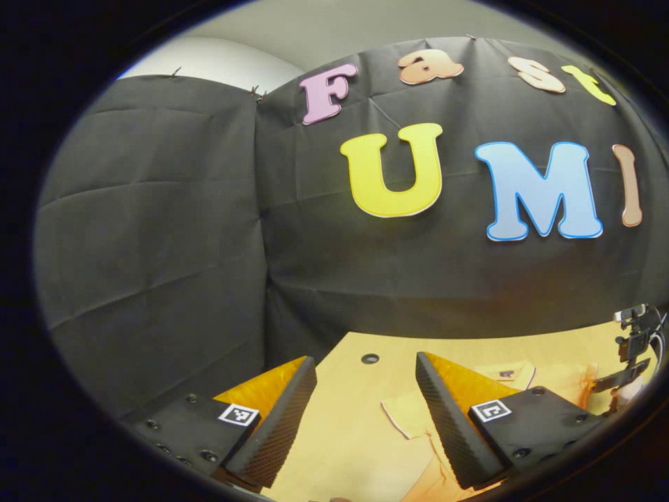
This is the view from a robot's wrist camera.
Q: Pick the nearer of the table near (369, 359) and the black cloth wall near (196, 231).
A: table
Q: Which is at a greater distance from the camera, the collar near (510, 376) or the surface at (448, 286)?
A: surface at (448, 286)
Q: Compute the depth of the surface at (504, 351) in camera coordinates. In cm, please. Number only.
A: 47.0
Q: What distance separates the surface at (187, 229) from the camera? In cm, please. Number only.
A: 71.7
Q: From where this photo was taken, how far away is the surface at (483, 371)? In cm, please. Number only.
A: 42.3
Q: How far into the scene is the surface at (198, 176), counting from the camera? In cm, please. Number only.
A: 75.5
